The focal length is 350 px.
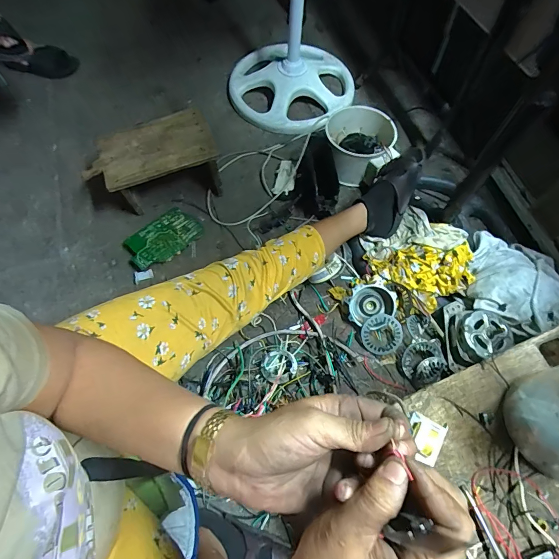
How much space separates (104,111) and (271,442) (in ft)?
4.091

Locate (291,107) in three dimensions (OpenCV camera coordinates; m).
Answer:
(0.039, -0.564, 1.160)

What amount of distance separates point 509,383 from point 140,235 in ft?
2.775

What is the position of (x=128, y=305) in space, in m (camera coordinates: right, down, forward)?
(-0.242, 0.041, 0.566)

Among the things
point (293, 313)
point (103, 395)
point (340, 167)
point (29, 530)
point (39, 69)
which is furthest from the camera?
point (39, 69)

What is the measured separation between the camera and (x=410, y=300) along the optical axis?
2.733 feet

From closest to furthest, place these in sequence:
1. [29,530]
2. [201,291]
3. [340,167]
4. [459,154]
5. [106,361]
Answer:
[29,530]
[106,361]
[201,291]
[340,167]
[459,154]

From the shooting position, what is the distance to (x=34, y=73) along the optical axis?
1.190 m

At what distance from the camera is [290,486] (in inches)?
9.36

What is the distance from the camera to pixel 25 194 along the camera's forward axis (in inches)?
39.67

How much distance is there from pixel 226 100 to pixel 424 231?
2.616 feet

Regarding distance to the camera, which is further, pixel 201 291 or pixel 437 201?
pixel 437 201

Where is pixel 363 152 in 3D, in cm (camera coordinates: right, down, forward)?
(22.5, -33.9, 94.7)

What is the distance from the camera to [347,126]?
1089 mm

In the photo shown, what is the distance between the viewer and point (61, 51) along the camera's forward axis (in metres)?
1.200

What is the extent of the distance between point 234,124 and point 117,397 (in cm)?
101.4

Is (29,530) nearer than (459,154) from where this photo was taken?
Yes

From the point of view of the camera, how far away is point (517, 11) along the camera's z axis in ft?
2.360

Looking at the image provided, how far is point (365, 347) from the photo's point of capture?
33.14 inches

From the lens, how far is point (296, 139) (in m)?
1.118

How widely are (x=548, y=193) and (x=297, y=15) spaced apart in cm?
83.5

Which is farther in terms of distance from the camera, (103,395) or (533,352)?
(533,352)

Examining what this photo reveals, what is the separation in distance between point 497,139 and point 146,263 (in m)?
0.798
